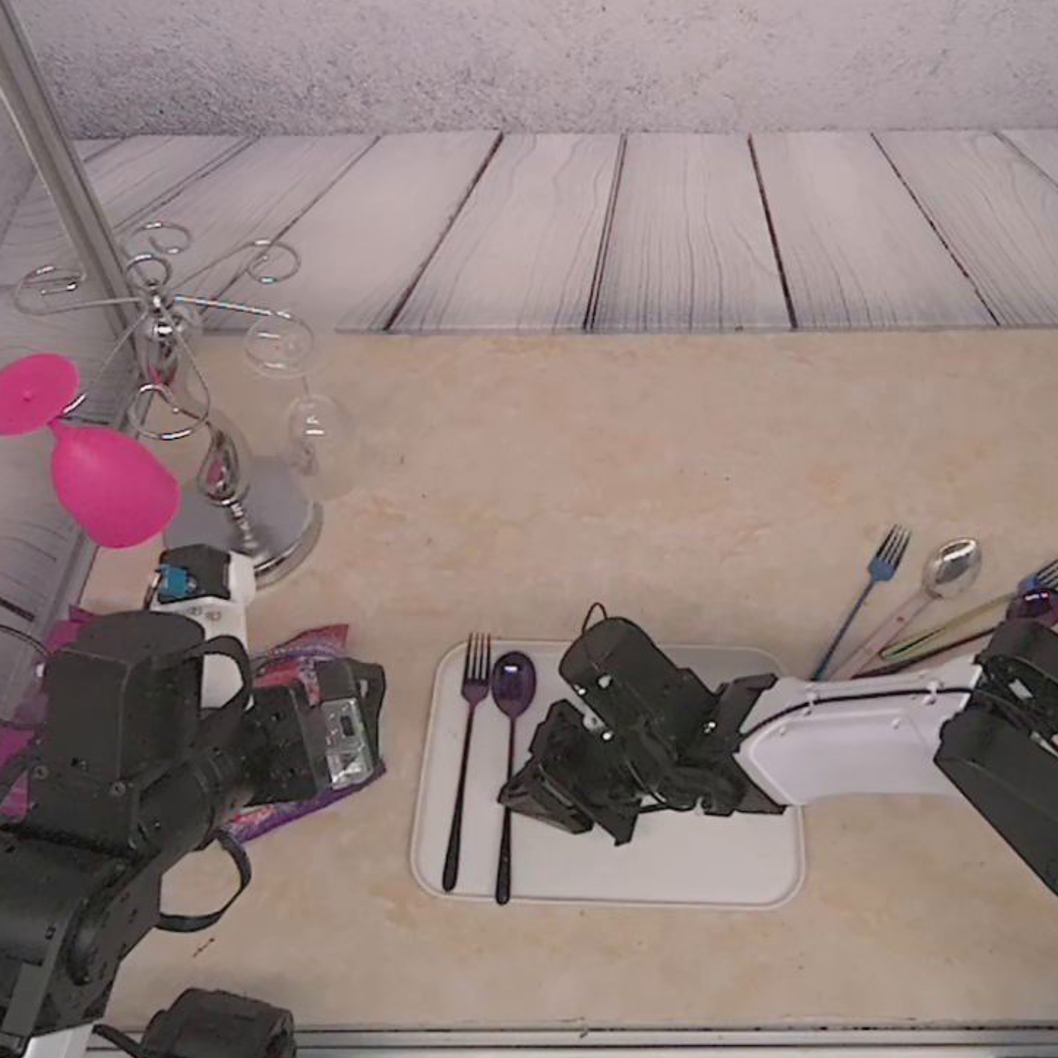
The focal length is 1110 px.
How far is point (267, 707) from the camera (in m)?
0.598
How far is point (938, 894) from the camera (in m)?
0.851
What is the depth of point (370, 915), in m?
0.844
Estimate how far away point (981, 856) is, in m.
0.867
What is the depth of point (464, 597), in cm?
102.8
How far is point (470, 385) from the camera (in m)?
1.197
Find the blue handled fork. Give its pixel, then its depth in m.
(884, 561), 1.047 m
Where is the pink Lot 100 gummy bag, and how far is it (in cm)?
(5, 768), 48.6 cm
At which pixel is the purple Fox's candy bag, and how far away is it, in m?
(287, 659), 0.955 m
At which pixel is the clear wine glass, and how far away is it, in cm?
(327, 451), 95.9 cm
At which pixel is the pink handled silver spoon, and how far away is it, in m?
(951, 568), 1.017 m
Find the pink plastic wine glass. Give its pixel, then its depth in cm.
(114, 486), 87.8 cm
